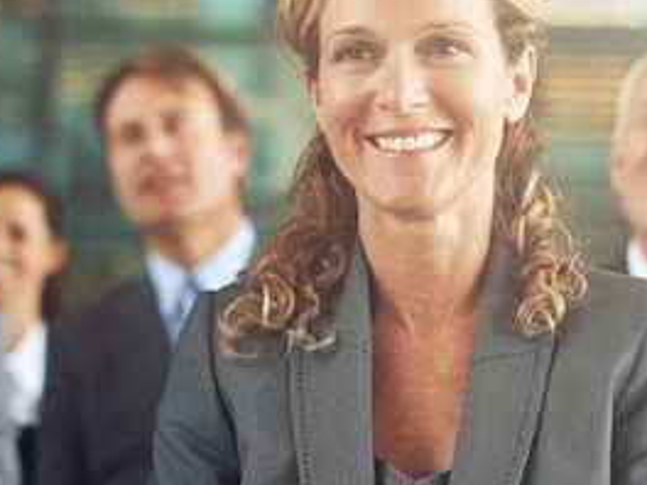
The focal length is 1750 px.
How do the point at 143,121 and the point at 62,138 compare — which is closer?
the point at 143,121

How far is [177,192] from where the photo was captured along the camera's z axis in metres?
3.94

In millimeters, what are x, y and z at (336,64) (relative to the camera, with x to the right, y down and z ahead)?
(14, -192, 1888)

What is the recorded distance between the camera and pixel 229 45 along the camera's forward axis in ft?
25.9

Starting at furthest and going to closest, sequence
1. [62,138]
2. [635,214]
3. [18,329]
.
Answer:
[62,138], [18,329], [635,214]

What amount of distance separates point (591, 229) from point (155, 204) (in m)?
2.04

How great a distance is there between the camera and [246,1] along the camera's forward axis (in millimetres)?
8239

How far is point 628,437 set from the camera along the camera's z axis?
1849 mm

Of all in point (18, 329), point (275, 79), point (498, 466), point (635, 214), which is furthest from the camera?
point (275, 79)

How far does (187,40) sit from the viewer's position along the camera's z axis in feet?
26.9

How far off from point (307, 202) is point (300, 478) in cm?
33

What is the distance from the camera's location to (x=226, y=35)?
8.01 metres

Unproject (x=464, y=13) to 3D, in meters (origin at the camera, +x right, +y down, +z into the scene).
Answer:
(0.15, -0.24, 1.85)

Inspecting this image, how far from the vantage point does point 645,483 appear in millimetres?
1819

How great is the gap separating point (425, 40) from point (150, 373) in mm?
1776

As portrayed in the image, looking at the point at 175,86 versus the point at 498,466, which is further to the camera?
the point at 175,86

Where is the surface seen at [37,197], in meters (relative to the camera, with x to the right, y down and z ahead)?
(-0.89, -0.14, 5.41)

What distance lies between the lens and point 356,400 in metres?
1.86

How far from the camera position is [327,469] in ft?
6.05

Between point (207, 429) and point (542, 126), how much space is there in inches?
20.9

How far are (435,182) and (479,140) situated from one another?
0.06 metres

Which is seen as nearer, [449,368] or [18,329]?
[449,368]

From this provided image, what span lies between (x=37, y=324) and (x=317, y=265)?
131 inches
